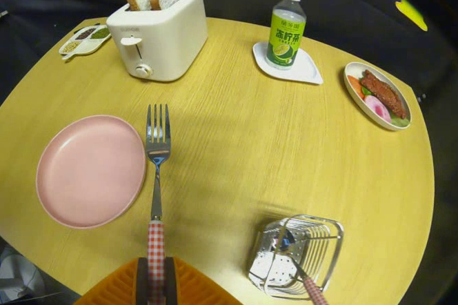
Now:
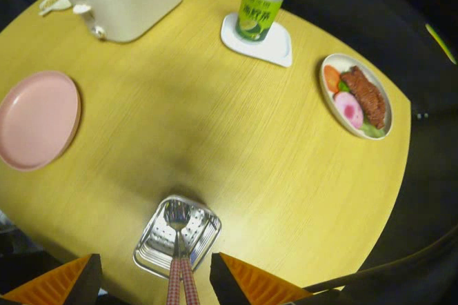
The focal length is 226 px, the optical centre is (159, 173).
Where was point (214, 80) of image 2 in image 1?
[268, 107]
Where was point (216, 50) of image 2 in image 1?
[258, 79]
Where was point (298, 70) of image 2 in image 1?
[328, 85]
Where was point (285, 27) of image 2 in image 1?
[302, 48]
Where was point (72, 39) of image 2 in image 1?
[109, 83]
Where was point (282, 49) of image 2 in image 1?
[309, 68]
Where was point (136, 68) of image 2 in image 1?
[190, 106]
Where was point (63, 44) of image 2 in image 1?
[99, 90]
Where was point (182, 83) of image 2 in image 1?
[241, 114]
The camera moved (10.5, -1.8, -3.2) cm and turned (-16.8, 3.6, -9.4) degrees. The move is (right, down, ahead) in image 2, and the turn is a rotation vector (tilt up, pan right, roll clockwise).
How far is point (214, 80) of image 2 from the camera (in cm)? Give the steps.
Same point in image 1: (268, 107)
Lens distortion: too large to triangulate
Depth ≈ 34.4 cm
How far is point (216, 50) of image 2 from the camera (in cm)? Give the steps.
Same point in image 1: (258, 79)
Lens distortion: too large to triangulate
Depth ≈ 34.8 cm
